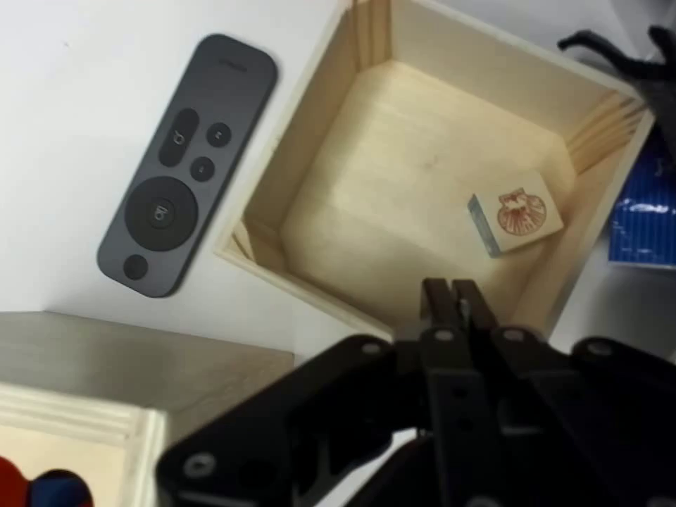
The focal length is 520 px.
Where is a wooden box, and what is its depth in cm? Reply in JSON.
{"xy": [441, 108], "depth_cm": 26.2}
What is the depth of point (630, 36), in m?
0.259
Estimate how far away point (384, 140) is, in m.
0.263
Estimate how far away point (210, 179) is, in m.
0.265
